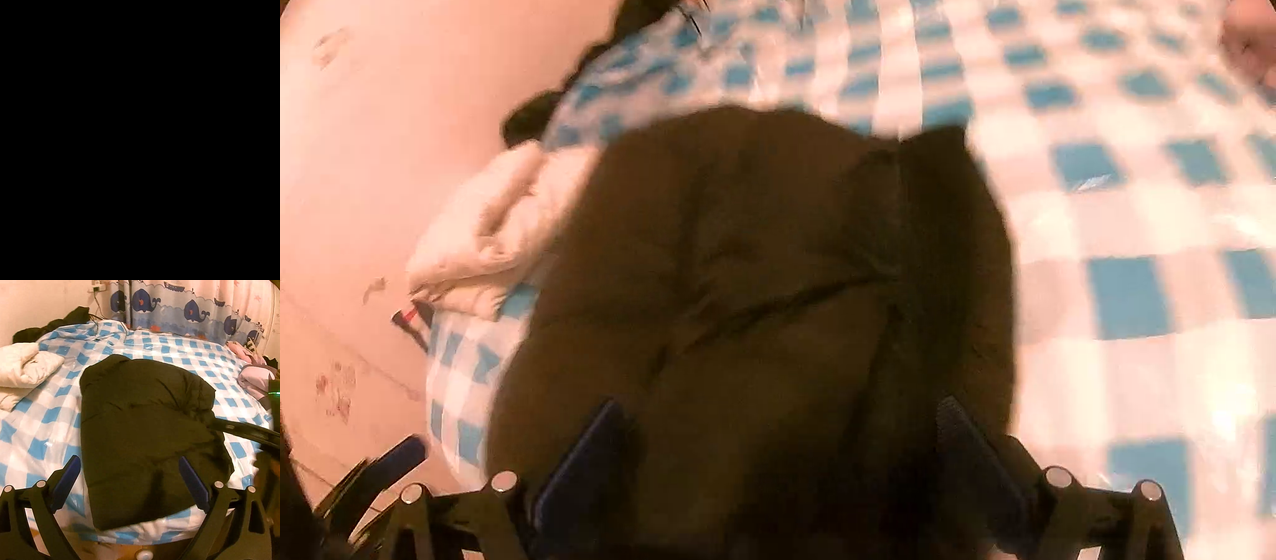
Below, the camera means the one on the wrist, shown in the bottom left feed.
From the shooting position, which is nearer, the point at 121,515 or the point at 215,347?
the point at 121,515

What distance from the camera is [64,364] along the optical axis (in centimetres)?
47.5

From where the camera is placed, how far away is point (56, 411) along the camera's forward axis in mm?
336

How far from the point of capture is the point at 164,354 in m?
0.721

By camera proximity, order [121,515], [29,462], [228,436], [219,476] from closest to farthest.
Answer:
[121,515] → [219,476] → [29,462] → [228,436]

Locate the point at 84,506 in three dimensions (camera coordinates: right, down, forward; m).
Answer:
(-0.109, 0.178, 0.212)

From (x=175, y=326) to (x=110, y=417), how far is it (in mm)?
1197

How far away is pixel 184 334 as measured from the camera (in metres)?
1.021

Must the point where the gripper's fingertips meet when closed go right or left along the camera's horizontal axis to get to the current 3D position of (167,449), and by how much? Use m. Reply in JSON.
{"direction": "right", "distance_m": 0.046}

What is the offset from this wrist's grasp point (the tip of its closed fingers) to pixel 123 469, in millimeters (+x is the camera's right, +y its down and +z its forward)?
(-8, 25, 26)

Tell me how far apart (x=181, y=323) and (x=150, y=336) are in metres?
0.455

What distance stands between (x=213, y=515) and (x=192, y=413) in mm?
210

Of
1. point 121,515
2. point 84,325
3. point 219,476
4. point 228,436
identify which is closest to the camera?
point 121,515

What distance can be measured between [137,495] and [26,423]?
1.109 ft

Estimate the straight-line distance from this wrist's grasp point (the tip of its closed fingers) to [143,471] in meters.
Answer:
0.037

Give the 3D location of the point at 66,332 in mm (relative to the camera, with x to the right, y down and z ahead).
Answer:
(-369, -461, 502)

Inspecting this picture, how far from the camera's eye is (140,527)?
8.61 inches

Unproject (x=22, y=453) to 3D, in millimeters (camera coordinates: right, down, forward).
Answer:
(-273, 80, 212)

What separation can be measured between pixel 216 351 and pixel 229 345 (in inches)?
17.43

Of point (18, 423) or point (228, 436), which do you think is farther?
point (228, 436)

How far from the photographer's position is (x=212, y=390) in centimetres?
27.8

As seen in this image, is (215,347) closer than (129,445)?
No

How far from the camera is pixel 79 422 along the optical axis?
13.37 inches

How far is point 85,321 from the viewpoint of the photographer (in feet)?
1.890

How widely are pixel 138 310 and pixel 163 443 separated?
114.8 cm

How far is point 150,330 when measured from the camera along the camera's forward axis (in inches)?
38.94

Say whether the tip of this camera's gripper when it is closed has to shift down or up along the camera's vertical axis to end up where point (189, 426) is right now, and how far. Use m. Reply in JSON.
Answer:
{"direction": "up", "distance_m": 0.026}
